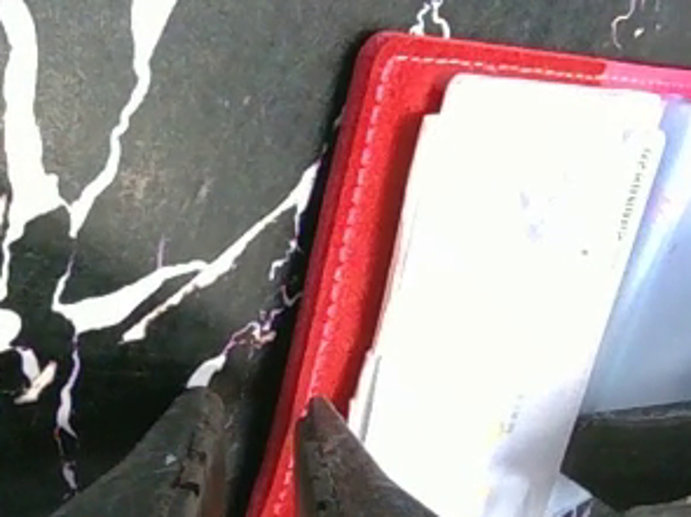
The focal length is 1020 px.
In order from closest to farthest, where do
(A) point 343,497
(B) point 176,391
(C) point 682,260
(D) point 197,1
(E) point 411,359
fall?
(A) point 343,497 < (D) point 197,1 < (B) point 176,391 < (E) point 411,359 < (C) point 682,260

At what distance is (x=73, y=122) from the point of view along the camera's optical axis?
0.114 meters

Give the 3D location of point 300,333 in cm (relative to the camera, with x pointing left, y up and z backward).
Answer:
(0.7, -1.1, -15.1)

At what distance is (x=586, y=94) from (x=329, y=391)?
6.4 cm

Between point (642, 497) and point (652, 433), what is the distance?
0.59 inches

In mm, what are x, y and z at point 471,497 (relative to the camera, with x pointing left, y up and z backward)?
(-24, -46, -194)

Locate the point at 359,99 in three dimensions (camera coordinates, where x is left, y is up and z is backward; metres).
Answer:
(-0.002, 0.022, -0.139)

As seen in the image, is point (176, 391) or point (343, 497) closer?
point (343, 497)

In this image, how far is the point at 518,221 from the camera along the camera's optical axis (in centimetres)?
16.8

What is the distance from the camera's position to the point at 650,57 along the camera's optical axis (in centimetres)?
19.3

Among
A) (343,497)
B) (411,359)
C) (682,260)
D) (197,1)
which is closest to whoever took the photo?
(343,497)

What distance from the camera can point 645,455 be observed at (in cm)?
21.0

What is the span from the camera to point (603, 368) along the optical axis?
8.08 inches

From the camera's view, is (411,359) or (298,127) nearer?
(298,127)

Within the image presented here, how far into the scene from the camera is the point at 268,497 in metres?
0.159

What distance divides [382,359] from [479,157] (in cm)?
3.4

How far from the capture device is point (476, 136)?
0.154 meters

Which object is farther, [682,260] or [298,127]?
[682,260]

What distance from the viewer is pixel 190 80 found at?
0.404ft

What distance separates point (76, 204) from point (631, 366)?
5.26 inches

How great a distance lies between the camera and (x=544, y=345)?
7.38 inches

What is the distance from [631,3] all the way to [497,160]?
0.045 m
